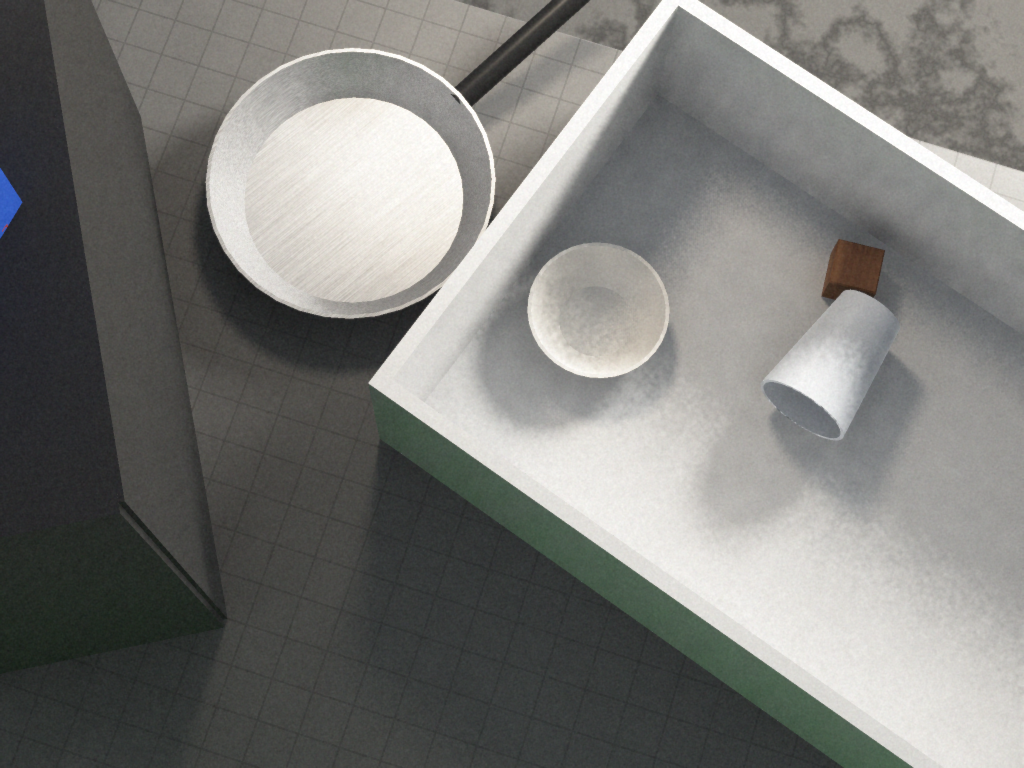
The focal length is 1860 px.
Distance of point (906, 458) from the lens in m? Number only. Answer: 1.54
Let me know the depth of the pan near (359, 175). Measure in m. Number only. Answer: 1.59
How far from the camera would you say the bowl near (598, 310) is in m? Number only. Answer: 1.56
Where along the depth axis is point (361, 263), counting from the camera in m? Number only. Answer: 1.57
Depth reading at the block near (852, 269) in m? Number only. Answer: 1.54
